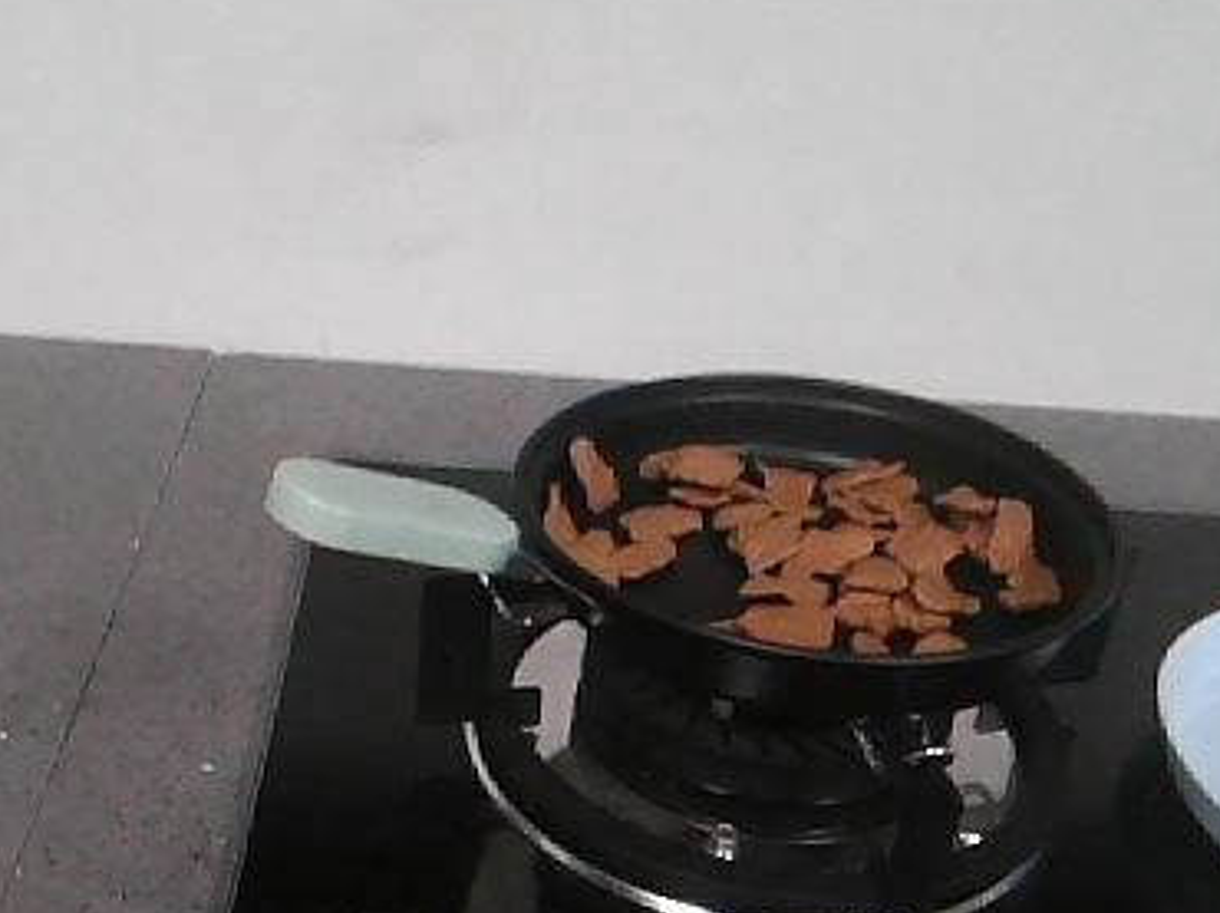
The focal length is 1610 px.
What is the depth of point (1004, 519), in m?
0.460
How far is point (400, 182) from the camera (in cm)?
67.6
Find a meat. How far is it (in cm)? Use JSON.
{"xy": [819, 542], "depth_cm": 45.9}
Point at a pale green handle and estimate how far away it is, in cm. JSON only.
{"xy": [394, 515], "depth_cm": 37.1}
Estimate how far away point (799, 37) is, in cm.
63.6
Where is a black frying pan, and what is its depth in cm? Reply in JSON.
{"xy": [1083, 608], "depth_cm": 40.9}
